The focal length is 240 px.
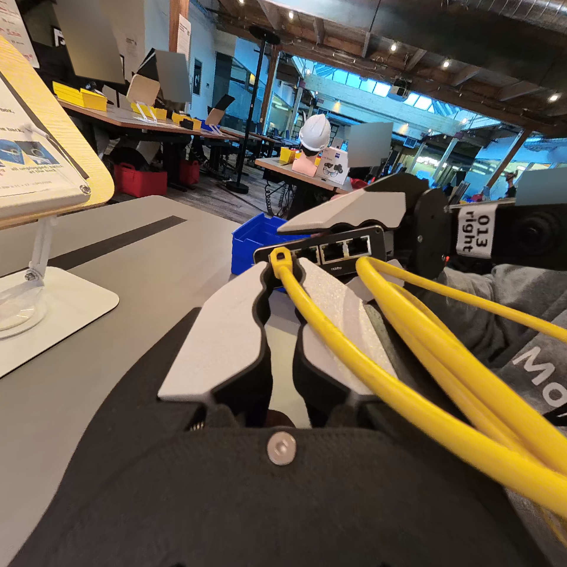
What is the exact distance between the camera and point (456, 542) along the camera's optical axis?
38 millimetres

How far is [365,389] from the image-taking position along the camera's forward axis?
6.4cm

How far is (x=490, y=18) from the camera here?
9.470 ft

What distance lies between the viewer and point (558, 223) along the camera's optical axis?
0.445 feet

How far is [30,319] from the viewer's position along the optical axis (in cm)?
32.3

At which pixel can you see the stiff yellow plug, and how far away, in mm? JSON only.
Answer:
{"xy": [278, 256], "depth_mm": 127}

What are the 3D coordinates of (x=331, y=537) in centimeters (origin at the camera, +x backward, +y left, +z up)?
(-3.8, -0.8, -4.1)

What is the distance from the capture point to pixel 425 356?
6.5 centimetres

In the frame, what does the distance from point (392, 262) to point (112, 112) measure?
2.900 m

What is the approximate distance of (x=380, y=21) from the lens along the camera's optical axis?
3.077 m

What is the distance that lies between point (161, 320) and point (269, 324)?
186 mm

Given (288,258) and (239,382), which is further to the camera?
(288,258)

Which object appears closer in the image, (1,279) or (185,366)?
(185,366)

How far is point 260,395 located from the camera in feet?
0.252

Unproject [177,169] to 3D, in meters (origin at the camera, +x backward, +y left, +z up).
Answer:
(-3.214, 1.427, 1.542)

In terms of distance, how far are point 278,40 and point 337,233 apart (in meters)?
4.032

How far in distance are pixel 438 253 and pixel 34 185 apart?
1.400 feet

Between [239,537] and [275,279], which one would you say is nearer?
[239,537]
